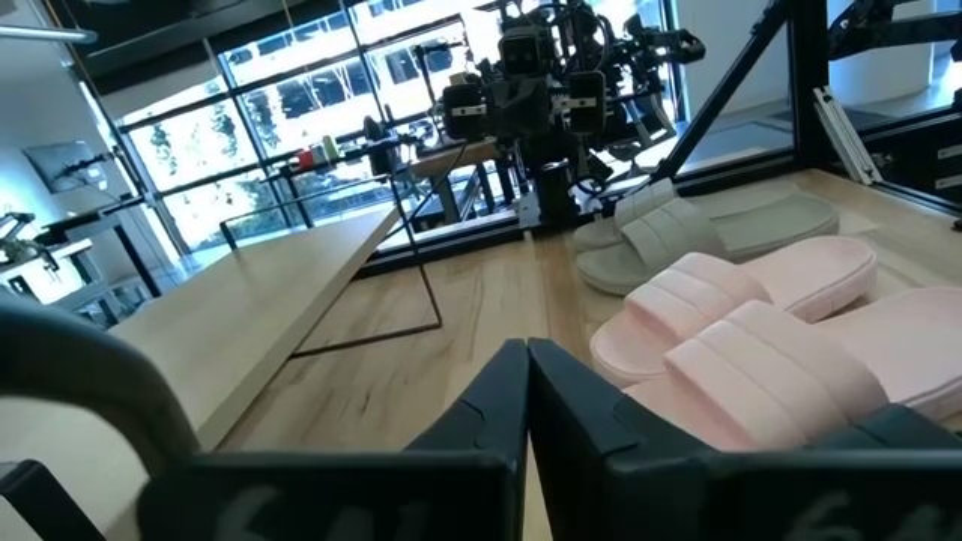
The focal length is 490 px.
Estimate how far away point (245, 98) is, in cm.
411.5
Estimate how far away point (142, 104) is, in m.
4.100
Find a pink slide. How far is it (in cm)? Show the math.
Position in the image: (809, 277)
Opposite edges: (591, 343), (867, 247)
Size in the image = √((867 - 591)² + (343 - 247)²) = 292 px
Actual size ≈ 24.6 cm
Distance from the camera = focal length · actual size / size in the image = 490 · 24.6 / 292 = 41.3 cm
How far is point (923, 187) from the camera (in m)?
0.692
